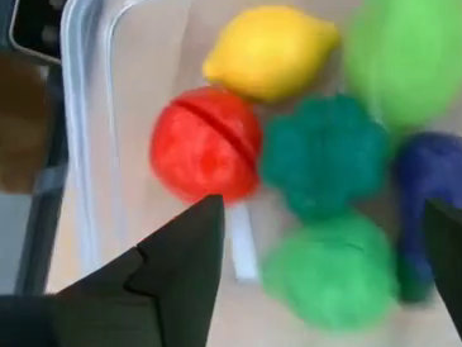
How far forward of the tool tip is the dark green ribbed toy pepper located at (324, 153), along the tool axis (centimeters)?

4.1cm

